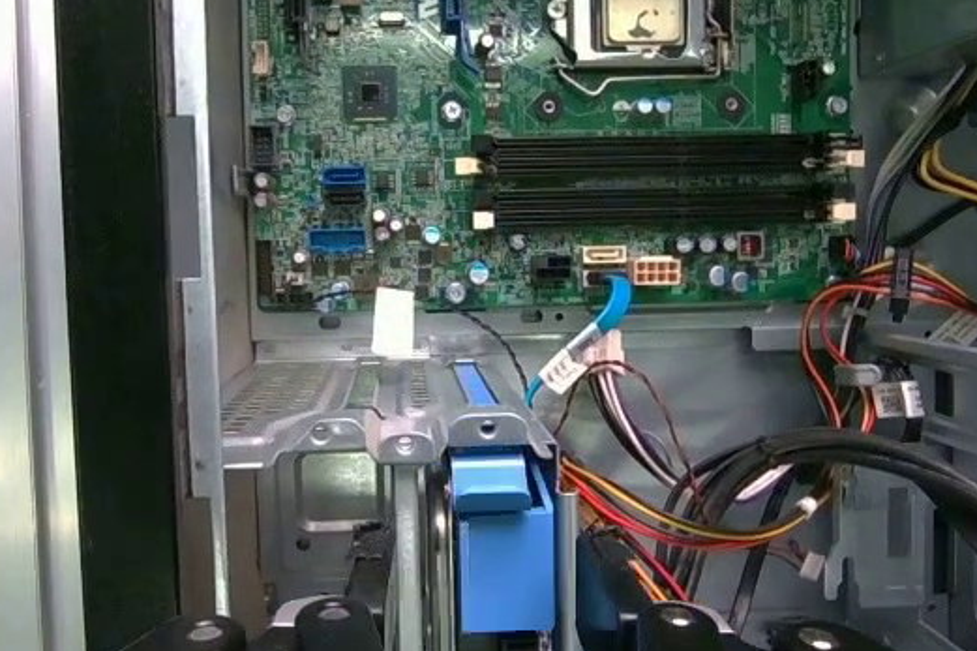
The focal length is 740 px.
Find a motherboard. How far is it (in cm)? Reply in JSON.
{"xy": [548, 59], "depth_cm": 29.5}
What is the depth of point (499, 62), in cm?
29.5
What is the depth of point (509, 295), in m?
0.299
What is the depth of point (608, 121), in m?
0.297
